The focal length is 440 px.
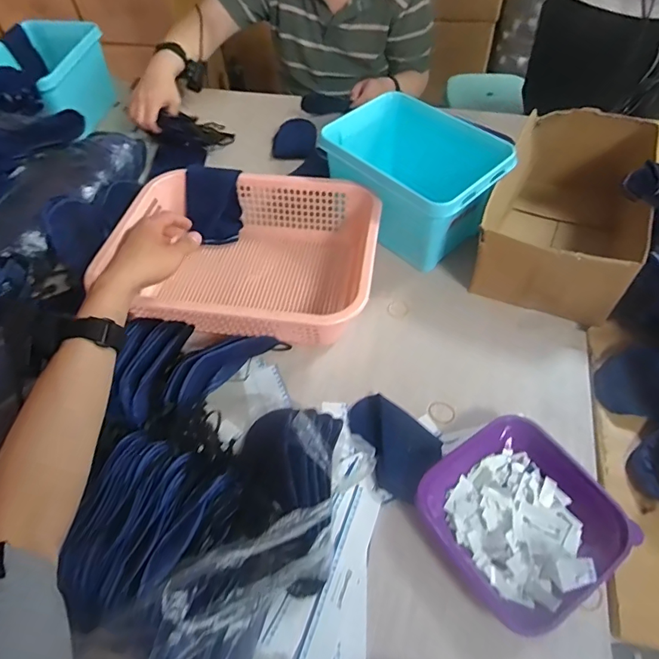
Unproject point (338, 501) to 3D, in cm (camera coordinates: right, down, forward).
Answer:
(1.1, 20.6, 53.0)

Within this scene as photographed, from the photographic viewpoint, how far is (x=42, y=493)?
1.158 ft

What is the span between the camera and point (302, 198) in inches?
29.79

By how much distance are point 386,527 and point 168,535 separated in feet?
0.790

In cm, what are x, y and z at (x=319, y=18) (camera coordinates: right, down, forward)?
(-2.5, -78.9, 112.3)

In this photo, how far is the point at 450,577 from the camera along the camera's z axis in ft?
1.583

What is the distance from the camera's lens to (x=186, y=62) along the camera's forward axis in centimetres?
95.7

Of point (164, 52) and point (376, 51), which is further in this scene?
point (376, 51)

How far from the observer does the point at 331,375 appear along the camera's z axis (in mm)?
637

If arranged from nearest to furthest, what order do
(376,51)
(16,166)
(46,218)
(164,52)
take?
(46,218), (16,166), (164,52), (376,51)

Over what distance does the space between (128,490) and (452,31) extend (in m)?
2.603

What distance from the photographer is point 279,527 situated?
1.428 feet

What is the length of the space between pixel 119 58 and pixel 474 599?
2.624 m

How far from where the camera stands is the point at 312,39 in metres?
1.156

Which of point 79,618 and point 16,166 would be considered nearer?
point 79,618

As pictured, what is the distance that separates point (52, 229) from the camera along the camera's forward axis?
2.318 feet

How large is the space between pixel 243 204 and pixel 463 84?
130.8cm

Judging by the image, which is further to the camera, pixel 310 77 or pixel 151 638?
pixel 310 77

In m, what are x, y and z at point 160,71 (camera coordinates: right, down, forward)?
(-0.345, -0.525, 0.901)

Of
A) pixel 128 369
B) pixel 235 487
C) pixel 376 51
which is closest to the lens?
pixel 235 487

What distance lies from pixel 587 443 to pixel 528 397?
0.289ft

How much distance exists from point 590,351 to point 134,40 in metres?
2.450

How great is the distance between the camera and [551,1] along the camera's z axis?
3.971 ft
